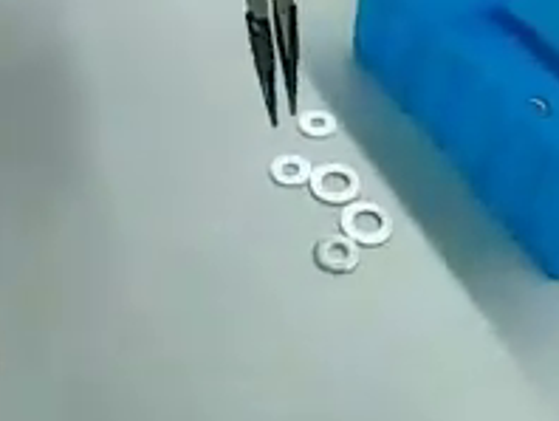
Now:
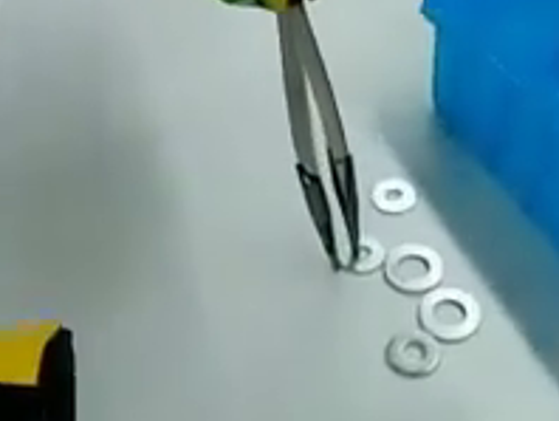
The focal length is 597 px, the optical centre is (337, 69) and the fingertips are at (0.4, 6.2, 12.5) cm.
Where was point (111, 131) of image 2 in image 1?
[55, 46]
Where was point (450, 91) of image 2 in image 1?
[370, 37]
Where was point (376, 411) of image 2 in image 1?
[300, 303]
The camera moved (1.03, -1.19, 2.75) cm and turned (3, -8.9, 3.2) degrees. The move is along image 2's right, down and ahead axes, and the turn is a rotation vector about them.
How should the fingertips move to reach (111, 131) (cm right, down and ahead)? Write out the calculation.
In image 1: (55, 46)
Lens distortion: too large to triangulate
Depth by eye: about 24.8 cm
Right of the camera: about -9.9 cm
Down from the camera: about 2.7 cm
From the fingertips = (right, down, depth) - fingertips = (-9.9, 2.7, 24.8) - (0.4, 6.2, 12.5) = (-10.3, -3.5, 12.3) cm
If I closed now, would that point be between the fingertips? no
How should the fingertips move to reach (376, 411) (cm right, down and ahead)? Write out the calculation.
In image 1: (300, 303)
Lens distortion: too large to triangulate
Depth by eye: about 14.5 cm
Right of the camera: about 1.1 cm
Down from the camera: about 9.4 cm
From the fingertips = (right, down, depth) - fingertips = (1.1, 9.4, 14.5) - (0.4, 6.2, 12.5) = (0.7, 3.2, 2.0) cm
If I closed now, would that point be between the fingertips? no
